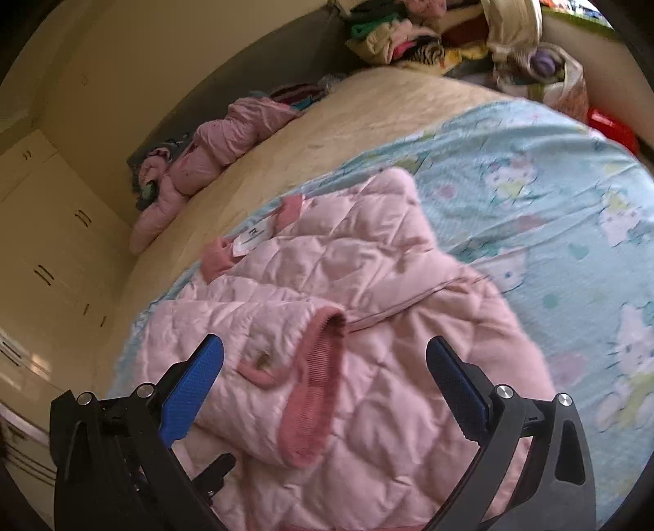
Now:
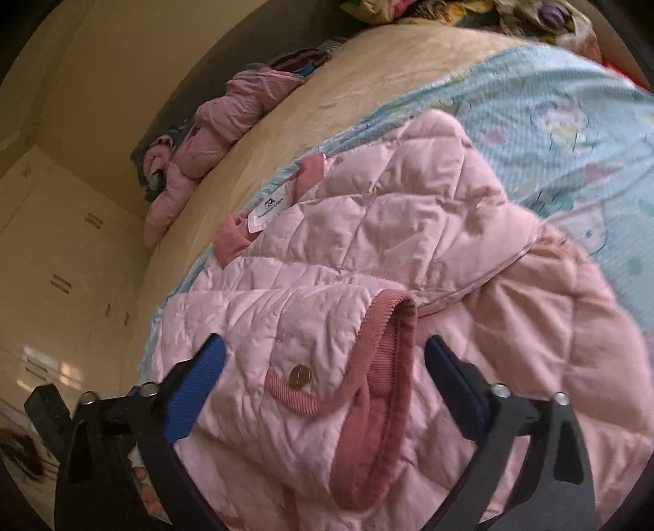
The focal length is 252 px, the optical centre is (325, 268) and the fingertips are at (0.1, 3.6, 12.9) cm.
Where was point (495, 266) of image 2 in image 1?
[411, 297]
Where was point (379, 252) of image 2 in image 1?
[330, 281]
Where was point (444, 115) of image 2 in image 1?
[402, 173]
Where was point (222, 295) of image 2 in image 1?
[207, 304]
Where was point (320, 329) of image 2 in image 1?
[279, 329]
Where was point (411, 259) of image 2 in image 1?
[350, 288]
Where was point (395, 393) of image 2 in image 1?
[329, 382]
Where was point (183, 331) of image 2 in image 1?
[170, 330]
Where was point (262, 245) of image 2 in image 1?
[244, 268]
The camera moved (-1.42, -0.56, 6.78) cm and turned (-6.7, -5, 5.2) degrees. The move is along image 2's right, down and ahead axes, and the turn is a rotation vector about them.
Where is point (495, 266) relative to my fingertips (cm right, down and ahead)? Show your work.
Same point in image 1: (411, 297)
Lens distortion: too large to triangulate
Depth by eye ~ 13.1 cm
Right of the camera ~ 10.6 cm
Down from the camera ~ -0.2 cm
From the fingertips = (right, down, depth) - fingertips = (10.6, -0.2, 13.1) - (0.1, 3.6, 12.9) = (10.5, -3.8, 0.2) cm
Between the fingers? no
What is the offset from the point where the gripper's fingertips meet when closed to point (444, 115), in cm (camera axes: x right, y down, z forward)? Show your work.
Same point in image 1: (402, 173)
Lens distortion: too large to triangulate
Depth by eye ~ 20.2 cm
Right of the camera ~ 12.2 cm
Down from the camera ~ -15.8 cm
From the fingertips = (right, down, depth) - fingertips = (12.2, -15.8, 20.2) - (0.1, 3.6, 12.9) = (12.1, -19.4, 7.3) cm
Between the fingers? no
